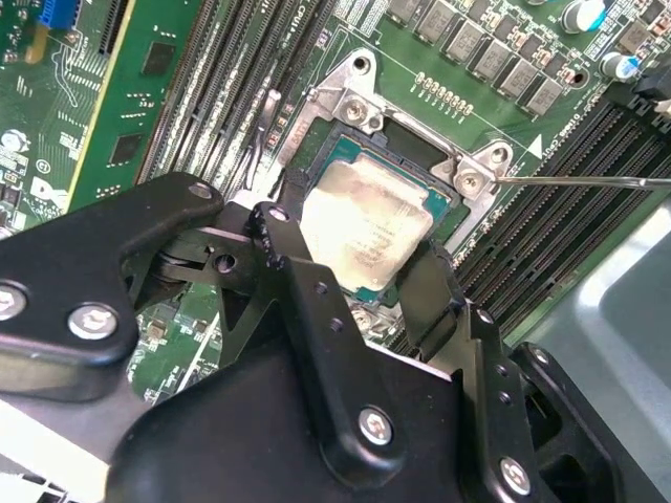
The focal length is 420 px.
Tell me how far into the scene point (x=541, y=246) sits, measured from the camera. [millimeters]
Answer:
158
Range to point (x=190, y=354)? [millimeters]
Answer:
192
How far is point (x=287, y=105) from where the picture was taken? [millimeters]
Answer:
137
